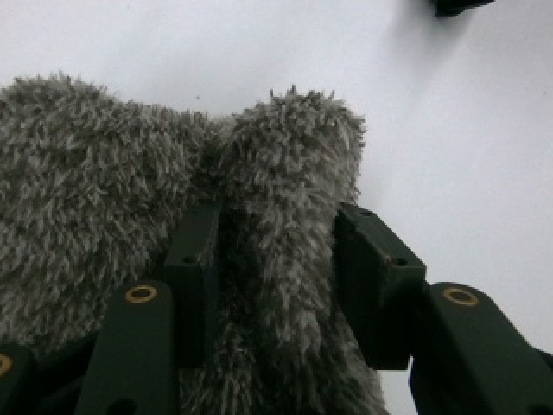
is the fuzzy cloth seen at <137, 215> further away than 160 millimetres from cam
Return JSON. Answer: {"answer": false}
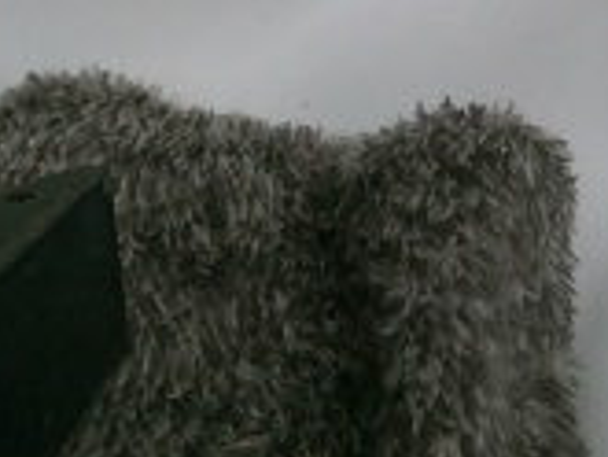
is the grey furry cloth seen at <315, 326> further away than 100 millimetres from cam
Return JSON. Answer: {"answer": true}
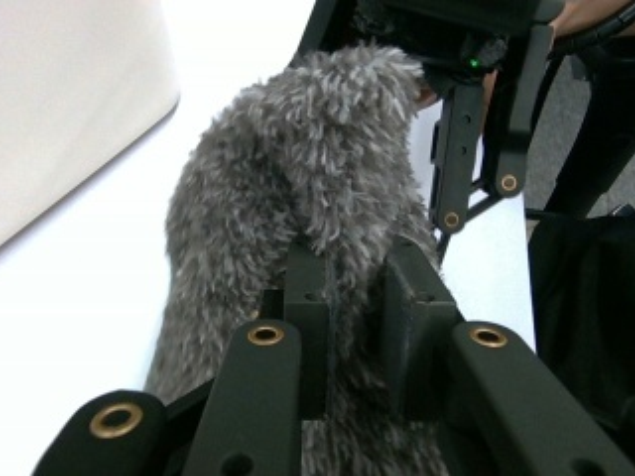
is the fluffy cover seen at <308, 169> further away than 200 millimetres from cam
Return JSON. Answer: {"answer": false}
